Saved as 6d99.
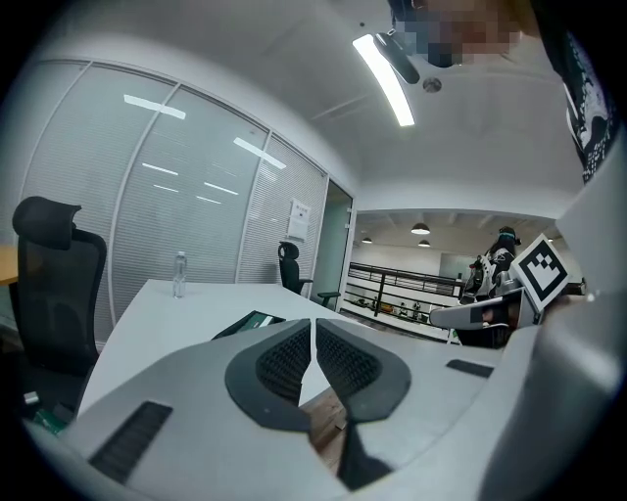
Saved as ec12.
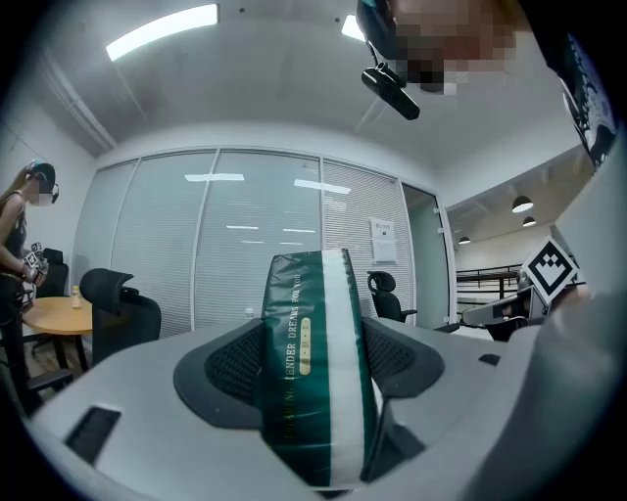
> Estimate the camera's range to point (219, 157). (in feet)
4
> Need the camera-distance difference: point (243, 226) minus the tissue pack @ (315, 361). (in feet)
4
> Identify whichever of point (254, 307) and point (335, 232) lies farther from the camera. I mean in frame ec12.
point (335, 232)
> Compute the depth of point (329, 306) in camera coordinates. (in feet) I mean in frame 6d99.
9
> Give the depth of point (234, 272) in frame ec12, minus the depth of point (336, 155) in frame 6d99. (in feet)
-4
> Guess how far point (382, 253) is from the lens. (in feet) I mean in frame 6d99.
16
